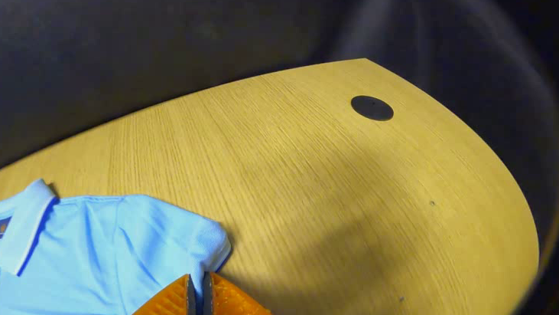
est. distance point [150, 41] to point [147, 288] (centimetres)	28
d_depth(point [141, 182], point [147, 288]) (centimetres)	7
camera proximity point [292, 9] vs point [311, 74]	point [292, 9]
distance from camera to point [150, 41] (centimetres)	22
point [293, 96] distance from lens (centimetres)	30
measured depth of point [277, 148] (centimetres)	23
